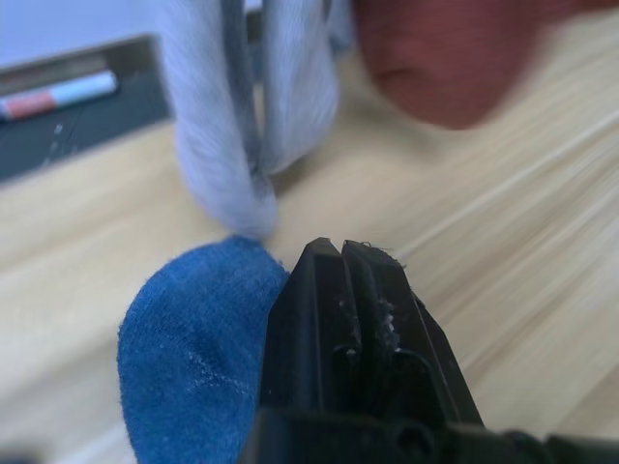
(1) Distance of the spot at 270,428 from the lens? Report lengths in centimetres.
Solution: 4.9 centimetres.
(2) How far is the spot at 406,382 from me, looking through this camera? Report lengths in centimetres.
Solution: 6.1 centimetres.
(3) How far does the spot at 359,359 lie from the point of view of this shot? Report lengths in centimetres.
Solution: 6.4 centimetres.
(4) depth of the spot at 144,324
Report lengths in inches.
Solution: 4.0 inches.
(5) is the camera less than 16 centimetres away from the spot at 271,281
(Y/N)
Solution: Y.
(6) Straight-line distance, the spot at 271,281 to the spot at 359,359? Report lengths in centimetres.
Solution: 4.6 centimetres.
